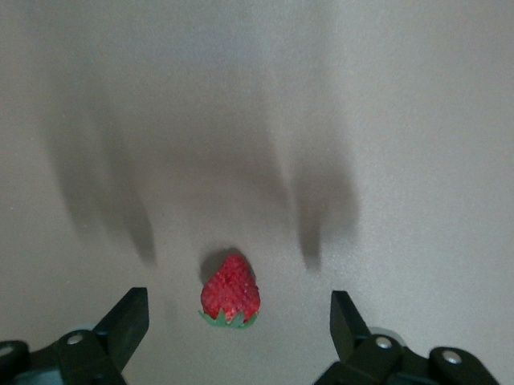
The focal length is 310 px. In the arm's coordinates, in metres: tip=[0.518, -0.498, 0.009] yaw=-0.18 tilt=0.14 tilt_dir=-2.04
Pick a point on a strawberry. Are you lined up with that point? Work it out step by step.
Strawberry: pixel (230, 300)
Spot straight below the gripper: (240, 313)
Gap right in the image ≈ -0.003 m
Gap up in the image ≈ 0.013 m
Image right, in the arm's axes = (cos(yaw), sin(yaw)) = (cos(-0.18), sin(-0.18)) = (0.984, -0.179)
Image up, in the arm's axes = (-sin(yaw), cos(yaw)) = (0.179, 0.984)
Move = gap right × image right + gap up × image up = -0.003 × (0.984, -0.179) + 0.013 × (0.179, 0.984) = (-0.001, 0.013) m
Target = tip + move = (0.518, -0.498) + (-0.001, 0.013) = (0.517, -0.485) m
Distance to move = √((-0.001)² + 0.013²) = 0.013 m
Lined up (within 0.02 m)? 0.013 < 0.02, so yes
